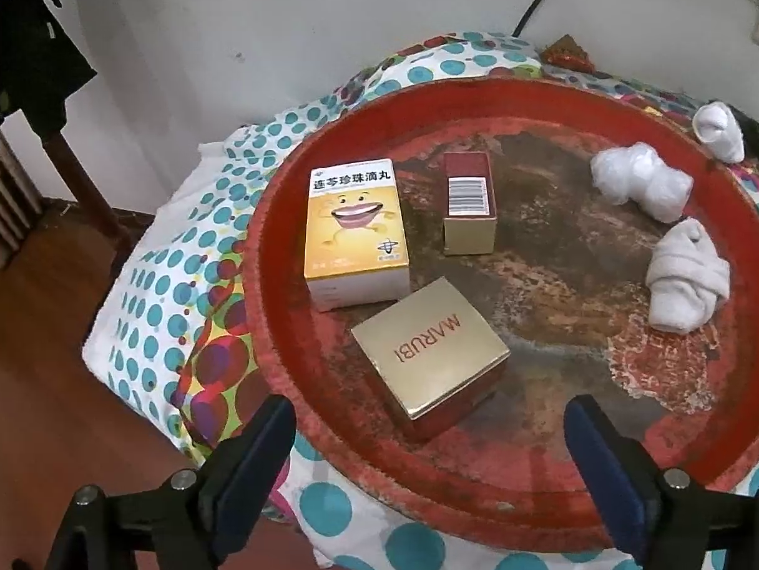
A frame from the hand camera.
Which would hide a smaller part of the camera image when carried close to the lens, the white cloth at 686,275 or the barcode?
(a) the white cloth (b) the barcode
b

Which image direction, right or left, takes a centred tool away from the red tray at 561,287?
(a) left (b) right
a

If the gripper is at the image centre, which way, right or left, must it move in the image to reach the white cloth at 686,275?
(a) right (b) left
a

